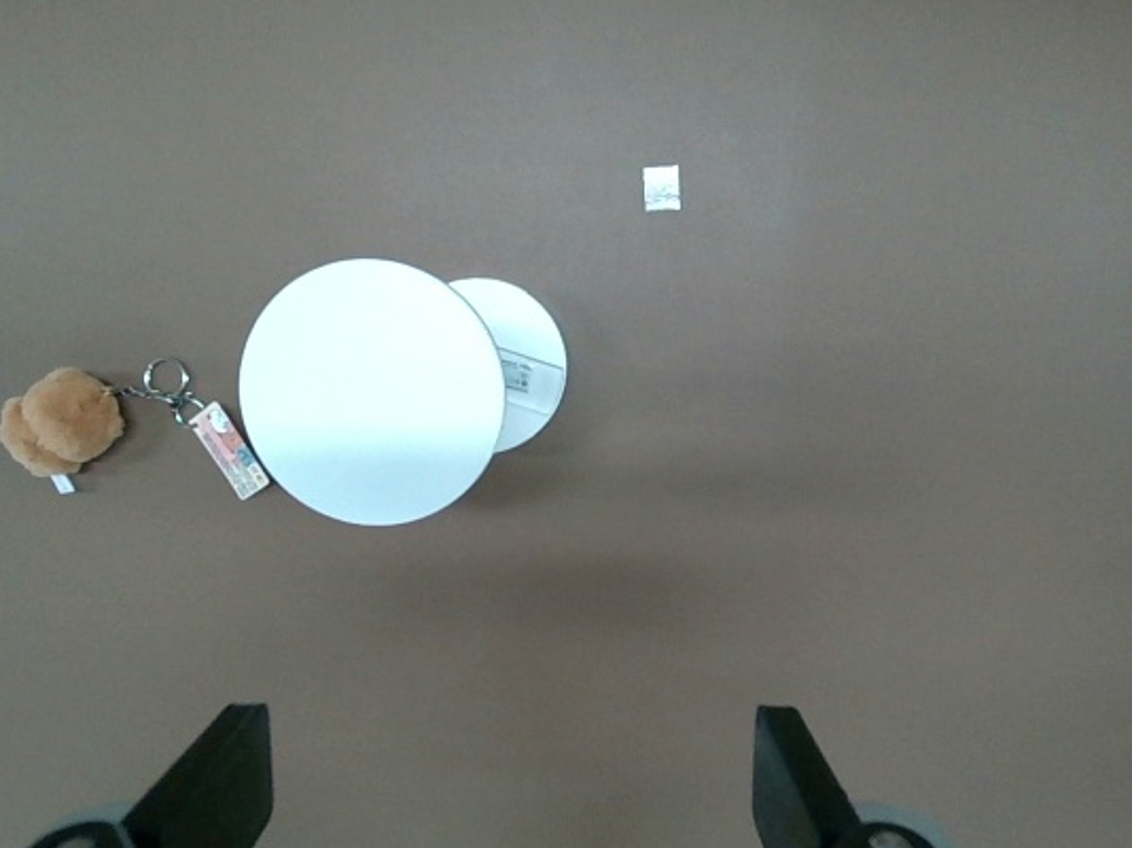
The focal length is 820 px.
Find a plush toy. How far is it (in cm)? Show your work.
Location: (62, 425)
Endpoints: (14, 457), (108, 387)
Size in the image = sqrt((108 - 14)**2 + (457 - 387)**2) = 117 px
Physical size ~ 7.6 cm
Depth = focal length * physical size / size in the image = 820 * 7.6 / 117 = 53.3 cm
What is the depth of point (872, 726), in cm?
61.4
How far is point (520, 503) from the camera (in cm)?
59.1
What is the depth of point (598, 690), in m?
0.61
